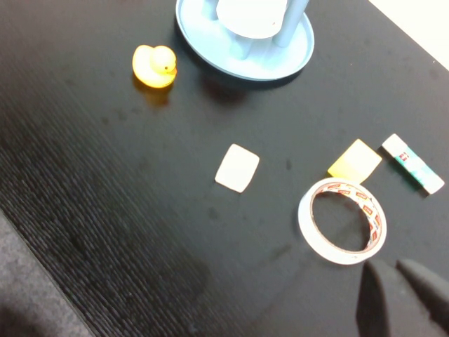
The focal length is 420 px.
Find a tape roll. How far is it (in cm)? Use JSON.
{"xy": [356, 192], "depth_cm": 49.8}
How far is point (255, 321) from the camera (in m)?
0.407
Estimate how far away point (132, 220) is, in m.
0.422
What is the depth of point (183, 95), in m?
0.515
